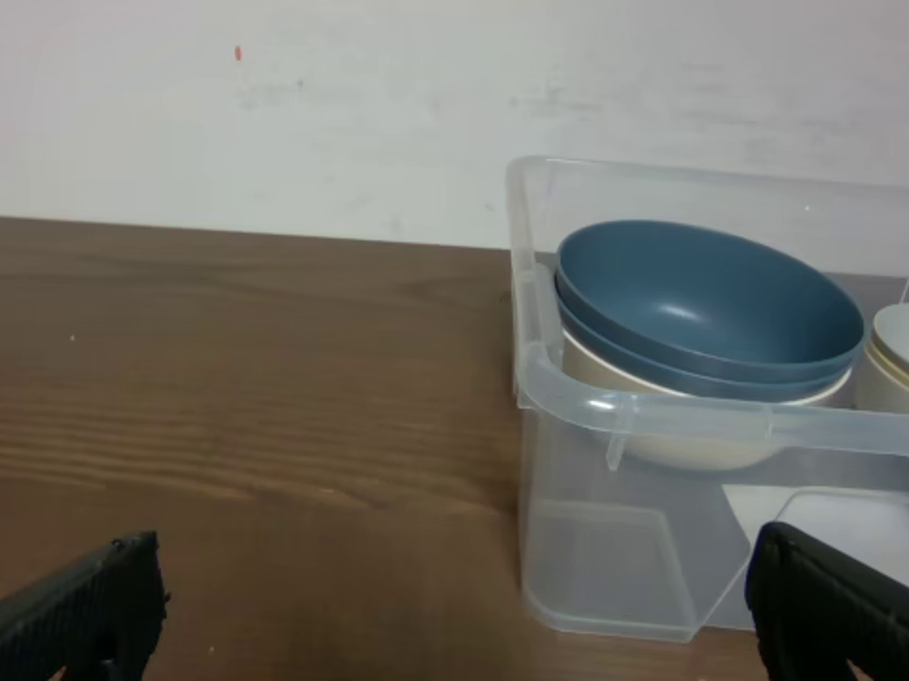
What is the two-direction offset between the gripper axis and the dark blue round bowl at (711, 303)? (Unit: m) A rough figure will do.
Right: 0.17 metres, down: 0.08 metres.

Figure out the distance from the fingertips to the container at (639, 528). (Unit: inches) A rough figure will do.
6 inches.

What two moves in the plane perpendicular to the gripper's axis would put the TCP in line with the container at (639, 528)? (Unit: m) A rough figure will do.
Right: 0.07 metres, down: 0.09 metres.

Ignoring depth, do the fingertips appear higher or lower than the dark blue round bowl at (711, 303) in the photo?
Lower.

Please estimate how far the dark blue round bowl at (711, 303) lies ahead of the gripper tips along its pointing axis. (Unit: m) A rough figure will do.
0.30 metres.

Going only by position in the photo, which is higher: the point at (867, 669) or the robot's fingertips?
The robot's fingertips.

